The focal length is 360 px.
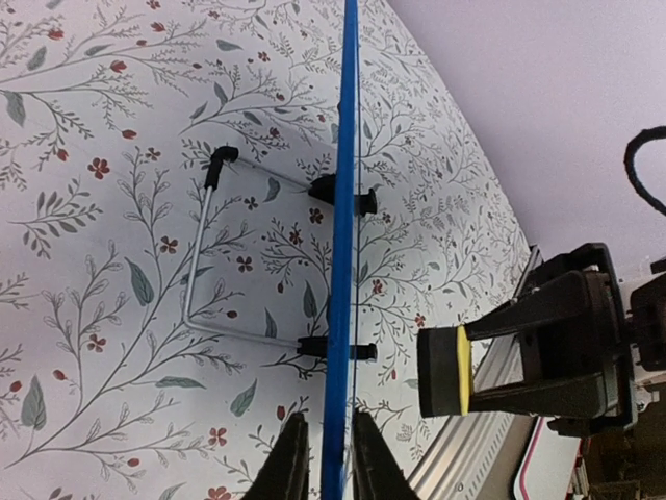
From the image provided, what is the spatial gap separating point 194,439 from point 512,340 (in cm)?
51.3

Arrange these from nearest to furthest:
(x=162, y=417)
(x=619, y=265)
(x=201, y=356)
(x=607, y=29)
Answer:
1. (x=162, y=417)
2. (x=201, y=356)
3. (x=607, y=29)
4. (x=619, y=265)

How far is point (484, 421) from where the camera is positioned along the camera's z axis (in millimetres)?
409

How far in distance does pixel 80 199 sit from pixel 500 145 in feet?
2.589

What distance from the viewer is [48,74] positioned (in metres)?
0.201

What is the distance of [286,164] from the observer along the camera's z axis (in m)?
0.333

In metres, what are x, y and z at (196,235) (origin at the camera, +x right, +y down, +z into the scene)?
(-0.100, -0.007, 0.254)

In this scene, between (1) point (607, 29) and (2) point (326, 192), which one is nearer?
(2) point (326, 192)

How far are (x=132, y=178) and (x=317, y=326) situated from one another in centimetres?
19.2

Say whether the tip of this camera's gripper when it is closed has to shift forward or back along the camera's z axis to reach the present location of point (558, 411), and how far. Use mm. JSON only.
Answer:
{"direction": "forward", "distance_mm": 30}

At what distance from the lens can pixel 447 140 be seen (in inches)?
23.54

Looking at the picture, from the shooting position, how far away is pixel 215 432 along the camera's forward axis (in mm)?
213

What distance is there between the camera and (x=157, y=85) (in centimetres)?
26.7

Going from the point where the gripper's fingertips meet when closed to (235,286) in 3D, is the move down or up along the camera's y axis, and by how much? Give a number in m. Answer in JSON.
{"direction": "up", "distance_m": 0.020}

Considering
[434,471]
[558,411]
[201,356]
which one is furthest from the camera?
[434,471]

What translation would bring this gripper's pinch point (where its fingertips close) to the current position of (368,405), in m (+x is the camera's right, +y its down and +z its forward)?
(0.035, 0.095, 0.209)

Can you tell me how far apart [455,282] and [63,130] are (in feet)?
1.531

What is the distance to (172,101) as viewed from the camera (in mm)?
273

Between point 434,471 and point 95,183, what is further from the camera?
point 434,471

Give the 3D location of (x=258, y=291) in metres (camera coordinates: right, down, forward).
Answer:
(-0.056, 0.036, 0.273)

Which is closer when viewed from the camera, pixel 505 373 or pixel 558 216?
pixel 505 373

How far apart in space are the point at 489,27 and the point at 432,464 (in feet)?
2.666

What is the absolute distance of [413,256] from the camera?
0.415m

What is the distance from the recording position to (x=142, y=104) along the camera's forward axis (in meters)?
0.253

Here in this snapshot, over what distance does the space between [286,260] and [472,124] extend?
647 millimetres

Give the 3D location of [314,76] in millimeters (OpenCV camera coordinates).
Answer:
(-19, -211, 410)

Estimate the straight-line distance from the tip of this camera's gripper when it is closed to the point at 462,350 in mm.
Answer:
65
